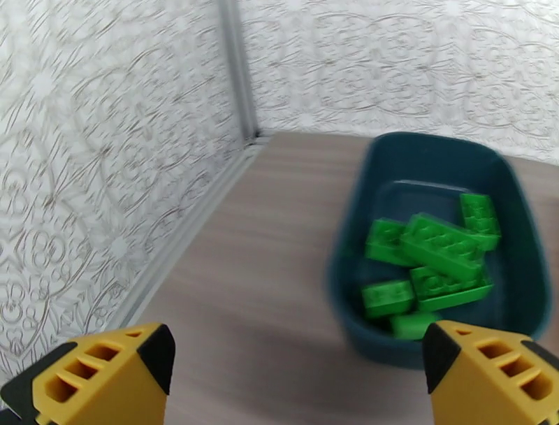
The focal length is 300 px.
Q1. Camera-to-spot at pixel x=113, y=242 range?
A1. 284mm

Q2. Camera-to-spot at pixel x=518, y=159 range?
A2. 344mm

Q3. Camera-to-spot at pixel x=409, y=212 range?
A3. 297mm

Q4. Camera-to-spot at pixel x=460, y=92 range?
A4. 371mm

Q5. Camera-to-spot at pixel x=202, y=364 range?
A5. 194mm

Q6. Camera-to-spot at pixel x=370, y=351 range?
A6. 168mm

Q7. From the camera, how far is the spot at pixel x=238, y=115?
A7. 503mm

